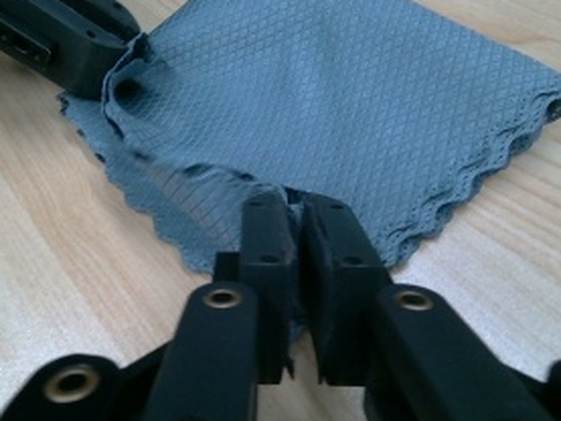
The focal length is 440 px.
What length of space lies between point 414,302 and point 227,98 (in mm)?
101

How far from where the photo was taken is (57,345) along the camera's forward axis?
10.9 centimetres

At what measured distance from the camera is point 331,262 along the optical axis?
7.4 centimetres

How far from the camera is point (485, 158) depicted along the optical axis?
5.09 inches

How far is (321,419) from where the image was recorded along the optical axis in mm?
97

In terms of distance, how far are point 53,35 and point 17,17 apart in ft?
0.04

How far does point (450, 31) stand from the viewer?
0.478 ft

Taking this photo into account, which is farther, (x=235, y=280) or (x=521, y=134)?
(x=521, y=134)

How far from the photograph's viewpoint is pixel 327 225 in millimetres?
85

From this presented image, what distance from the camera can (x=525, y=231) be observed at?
120 millimetres

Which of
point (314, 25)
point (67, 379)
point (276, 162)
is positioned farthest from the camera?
point (314, 25)

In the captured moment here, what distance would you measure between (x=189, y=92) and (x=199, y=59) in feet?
0.04

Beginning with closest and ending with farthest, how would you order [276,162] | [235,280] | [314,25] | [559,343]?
1. [235,280]
2. [559,343]
3. [276,162]
4. [314,25]

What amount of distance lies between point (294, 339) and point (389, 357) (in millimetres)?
36

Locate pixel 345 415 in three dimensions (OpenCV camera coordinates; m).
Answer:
(0.014, 0.045, 0.097)

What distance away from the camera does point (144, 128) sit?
13.3 centimetres

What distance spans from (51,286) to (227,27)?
105 mm

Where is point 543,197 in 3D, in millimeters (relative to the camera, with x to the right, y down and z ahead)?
(73, -4, 126)

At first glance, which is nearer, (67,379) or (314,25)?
(67,379)

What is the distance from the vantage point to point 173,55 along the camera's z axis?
155 mm

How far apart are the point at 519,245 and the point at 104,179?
120 mm

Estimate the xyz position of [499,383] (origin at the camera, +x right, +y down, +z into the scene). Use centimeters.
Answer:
(2.5, 2.0, 5.1)
